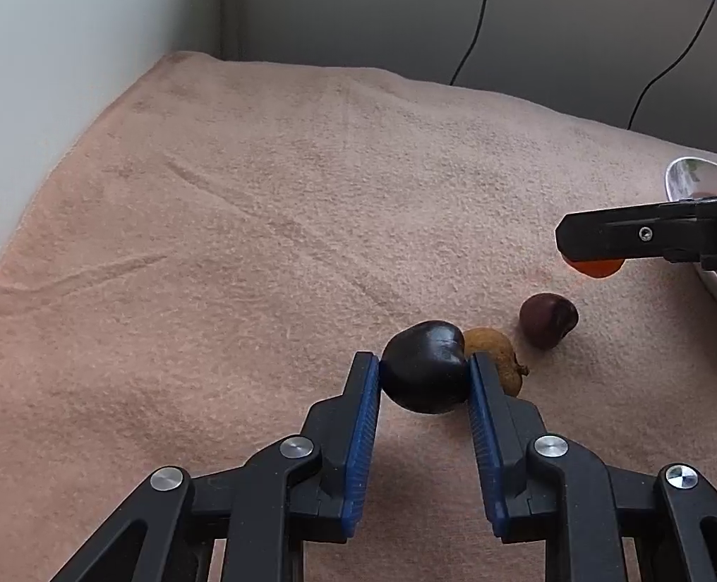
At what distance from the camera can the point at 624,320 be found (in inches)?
7.18

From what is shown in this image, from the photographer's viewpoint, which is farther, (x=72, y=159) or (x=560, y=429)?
(x=72, y=159)

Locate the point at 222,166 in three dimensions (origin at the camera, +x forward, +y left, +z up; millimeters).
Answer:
(216, 74, 64)

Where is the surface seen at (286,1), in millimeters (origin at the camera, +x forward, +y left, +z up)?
(375, 87, 297)

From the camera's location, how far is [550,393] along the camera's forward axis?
0.16 meters

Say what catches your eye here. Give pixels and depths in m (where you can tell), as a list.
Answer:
- reddish fruit [546, 319]: 0.163 m
- tan fruit [506, 359]
- dark plum [423, 367]: 0.114 m

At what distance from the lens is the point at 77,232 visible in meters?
0.18

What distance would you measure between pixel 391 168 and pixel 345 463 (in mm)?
183

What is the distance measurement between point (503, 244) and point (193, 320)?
5.81 inches

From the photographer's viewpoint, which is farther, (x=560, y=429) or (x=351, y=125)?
(x=351, y=125)

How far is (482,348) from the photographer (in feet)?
0.46

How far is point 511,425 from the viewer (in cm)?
8.6

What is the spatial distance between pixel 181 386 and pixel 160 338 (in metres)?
0.02

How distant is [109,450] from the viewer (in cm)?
12.3

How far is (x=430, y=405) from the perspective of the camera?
4.57 inches

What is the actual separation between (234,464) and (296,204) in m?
0.12

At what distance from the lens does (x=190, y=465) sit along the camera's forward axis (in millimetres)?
126

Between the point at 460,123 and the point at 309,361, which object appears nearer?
the point at 309,361
